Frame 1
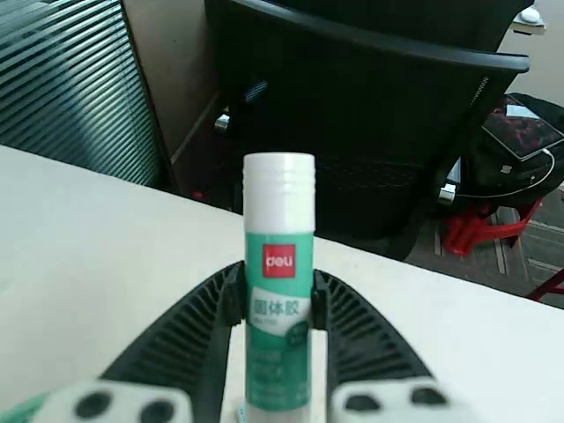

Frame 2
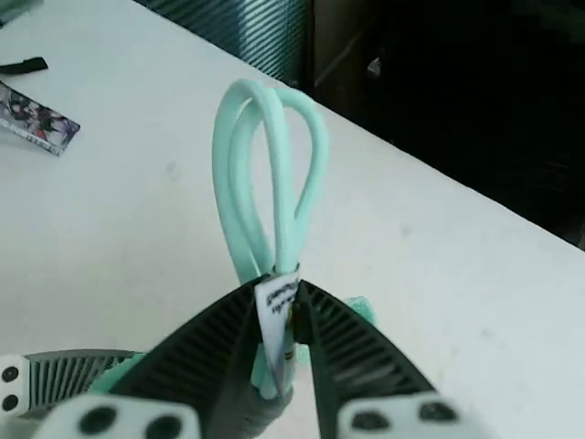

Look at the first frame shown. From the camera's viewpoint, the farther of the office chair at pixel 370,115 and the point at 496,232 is the point at 496,232.
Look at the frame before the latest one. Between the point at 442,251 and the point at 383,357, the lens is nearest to the point at 383,357.
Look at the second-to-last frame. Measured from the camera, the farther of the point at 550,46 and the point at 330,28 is the point at 550,46.
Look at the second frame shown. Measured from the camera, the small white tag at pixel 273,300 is 12 cm away.
